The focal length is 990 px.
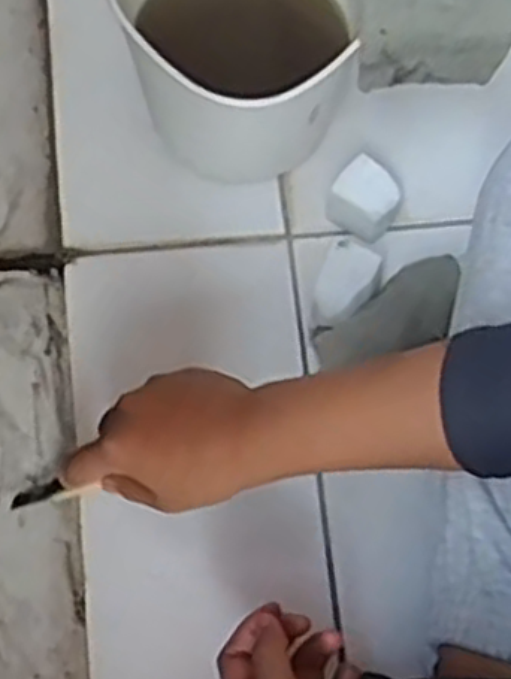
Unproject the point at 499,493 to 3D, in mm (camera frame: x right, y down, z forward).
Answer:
(117, 73, 468)

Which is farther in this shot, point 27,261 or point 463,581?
point 27,261

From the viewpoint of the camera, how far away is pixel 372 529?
22.01 inches

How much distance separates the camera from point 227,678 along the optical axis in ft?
1.63

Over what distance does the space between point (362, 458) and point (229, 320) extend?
201 millimetres

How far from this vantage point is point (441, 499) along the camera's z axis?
50.7 cm

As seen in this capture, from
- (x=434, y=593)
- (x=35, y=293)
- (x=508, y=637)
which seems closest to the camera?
(x=508, y=637)

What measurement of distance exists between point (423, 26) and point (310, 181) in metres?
0.12

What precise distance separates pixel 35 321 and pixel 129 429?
0.16m

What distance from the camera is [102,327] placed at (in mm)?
635

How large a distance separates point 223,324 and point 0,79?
24.6cm

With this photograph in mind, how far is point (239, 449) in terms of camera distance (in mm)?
500

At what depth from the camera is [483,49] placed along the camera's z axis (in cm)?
60.4

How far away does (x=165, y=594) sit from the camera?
22.83 inches

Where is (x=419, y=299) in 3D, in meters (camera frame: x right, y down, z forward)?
(0.098, -0.024, 0.601)

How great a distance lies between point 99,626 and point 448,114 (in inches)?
16.41

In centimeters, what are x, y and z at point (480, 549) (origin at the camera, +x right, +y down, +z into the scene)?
(10.9, 10.2, 47.2)

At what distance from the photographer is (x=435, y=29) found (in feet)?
1.98

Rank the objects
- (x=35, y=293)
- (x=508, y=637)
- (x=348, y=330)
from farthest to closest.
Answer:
(x=35, y=293) → (x=348, y=330) → (x=508, y=637)

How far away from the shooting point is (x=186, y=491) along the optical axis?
51.8 centimetres

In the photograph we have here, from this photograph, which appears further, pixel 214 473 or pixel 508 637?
pixel 214 473

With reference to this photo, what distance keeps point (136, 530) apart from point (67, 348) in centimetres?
13.3

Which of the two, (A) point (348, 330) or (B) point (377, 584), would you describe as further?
(A) point (348, 330)
